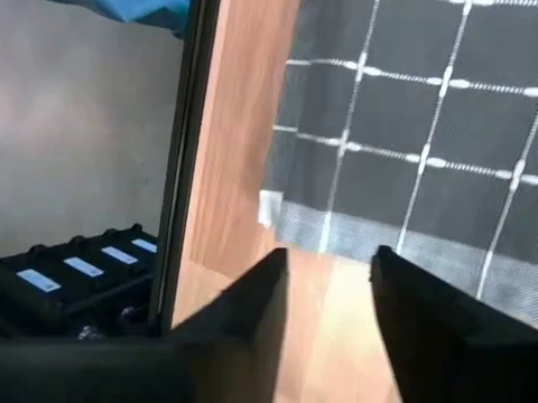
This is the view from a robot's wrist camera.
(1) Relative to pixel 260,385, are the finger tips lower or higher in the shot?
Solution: Higher
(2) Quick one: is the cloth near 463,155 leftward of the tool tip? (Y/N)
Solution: N
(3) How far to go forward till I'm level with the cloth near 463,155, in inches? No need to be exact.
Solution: Approximately 2 inches
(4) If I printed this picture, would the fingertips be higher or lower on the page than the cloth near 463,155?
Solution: Lower
